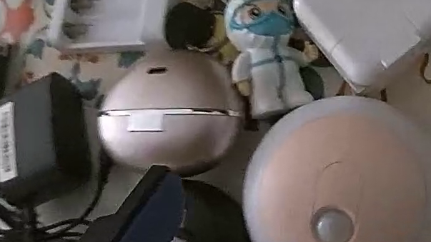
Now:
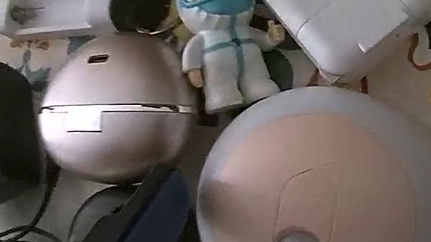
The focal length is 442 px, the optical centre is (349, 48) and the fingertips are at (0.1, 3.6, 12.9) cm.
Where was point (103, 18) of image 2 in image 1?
[155, 36]
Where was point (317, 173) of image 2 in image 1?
[346, 164]
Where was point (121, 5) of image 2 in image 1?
[173, 25]
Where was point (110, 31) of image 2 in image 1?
[163, 47]
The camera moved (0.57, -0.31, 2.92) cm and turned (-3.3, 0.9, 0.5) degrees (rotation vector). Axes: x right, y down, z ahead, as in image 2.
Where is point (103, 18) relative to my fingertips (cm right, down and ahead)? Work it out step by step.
In image 1: (155, 36)
Lens distortion: too large to triangulate
Depth by eye ≈ 14.4 cm
Right of the camera ≈ -9.0 cm
Down from the camera ≈ -1.1 cm
From the fingertips = (right, down, depth) - fingertips = (-9.0, -1.1, 14.4) - (0.1, 3.6, 12.9) = (-9.1, -4.7, 1.5) cm
Between the fingers? no
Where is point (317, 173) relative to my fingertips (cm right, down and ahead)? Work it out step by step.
In image 1: (346, 164)
Lens distortion: small
Without the rotation = (346, 164) rotated by (3.3, -0.9, -0.5) degrees = (340, 137)
Parallax in y = 137 - 173 = -36 px
Pixels from centre = 137 - 48 = 89 px
Depth = (focal length * move down - pixels from centre * move ahead) / parallax = (442 * (-0.31) - 89 * 2.92) / (-36) = (-137.02 - 259.88) / (-36) = -396.9 / (-36) = 11.0 cm
Right of the camera = (x - centre x) * depth / focal length = (317 - 349) * 11.0 / 442 = -0.8 cm
Down from the camera = (y - centre y) * depth / focal length = (173 - 48) * 11.0 / 442 = 3.1 cm
From the fingertips = (right, down, depth) - fingertips = (-0.8, 3.1, 11.0) - (0.1, 3.6, 12.9) = (-0.9, -0.5, -1.9) cm
Between the fingers? yes
